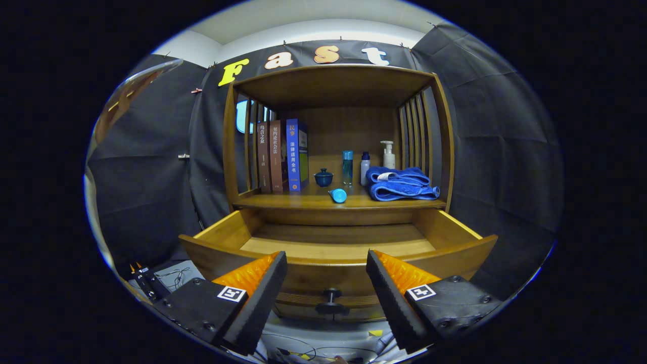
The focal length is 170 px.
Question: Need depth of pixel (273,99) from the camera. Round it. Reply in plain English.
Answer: The depth is 48 cm.

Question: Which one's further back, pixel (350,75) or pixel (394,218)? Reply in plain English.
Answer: Pixel (394,218) is more distant.

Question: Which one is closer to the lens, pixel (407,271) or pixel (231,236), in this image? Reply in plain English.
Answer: Pixel (407,271) sits closer.

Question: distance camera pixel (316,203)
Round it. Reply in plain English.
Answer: About 38 cm from the camera.

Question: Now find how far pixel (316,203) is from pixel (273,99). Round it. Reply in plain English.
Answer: It's about 44 cm.

